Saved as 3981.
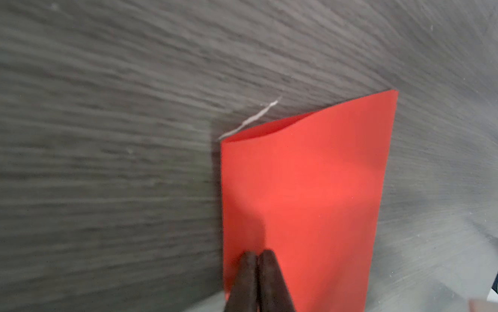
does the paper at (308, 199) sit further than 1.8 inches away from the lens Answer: Yes
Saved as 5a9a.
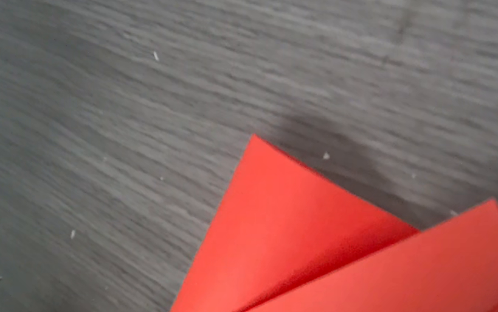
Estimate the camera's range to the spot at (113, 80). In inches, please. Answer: 5.7 inches
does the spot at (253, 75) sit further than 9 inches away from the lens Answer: No
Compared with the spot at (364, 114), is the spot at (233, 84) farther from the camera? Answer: Yes
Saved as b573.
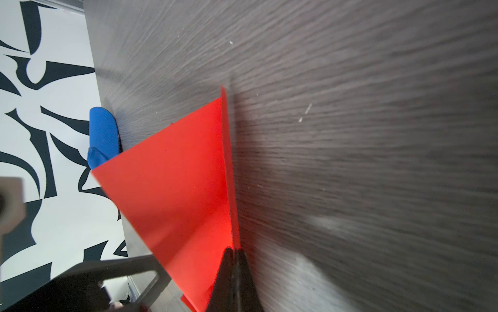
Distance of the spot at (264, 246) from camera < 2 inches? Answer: No
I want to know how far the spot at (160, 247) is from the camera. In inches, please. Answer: 3.9 inches
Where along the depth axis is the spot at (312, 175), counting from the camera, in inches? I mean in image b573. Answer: 3.2 inches
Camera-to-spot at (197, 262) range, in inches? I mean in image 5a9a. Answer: 4.3 inches
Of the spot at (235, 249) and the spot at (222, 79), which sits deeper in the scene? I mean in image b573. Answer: The spot at (222, 79)
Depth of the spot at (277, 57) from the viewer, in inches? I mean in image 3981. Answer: 3.1 inches
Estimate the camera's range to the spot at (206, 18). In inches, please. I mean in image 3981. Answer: 2.5 inches
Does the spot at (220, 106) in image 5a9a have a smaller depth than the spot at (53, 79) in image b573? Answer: Yes
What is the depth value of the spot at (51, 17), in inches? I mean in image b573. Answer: 17.5 inches
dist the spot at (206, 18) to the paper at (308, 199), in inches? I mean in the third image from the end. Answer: 3.0 inches
